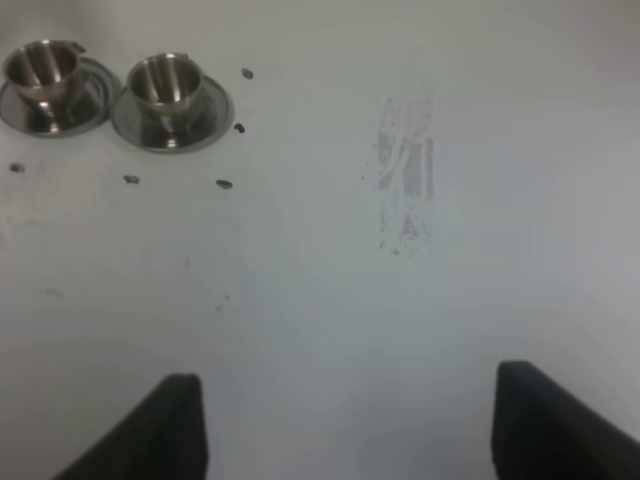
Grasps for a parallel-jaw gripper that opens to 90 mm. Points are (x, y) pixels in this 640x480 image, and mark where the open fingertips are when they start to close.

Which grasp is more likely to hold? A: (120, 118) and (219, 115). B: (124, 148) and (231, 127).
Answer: A

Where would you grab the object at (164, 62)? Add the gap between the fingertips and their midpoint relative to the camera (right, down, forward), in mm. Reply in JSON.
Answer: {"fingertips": [[118, 114], [223, 98]], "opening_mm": 83, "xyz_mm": [-120, -109, 492]}

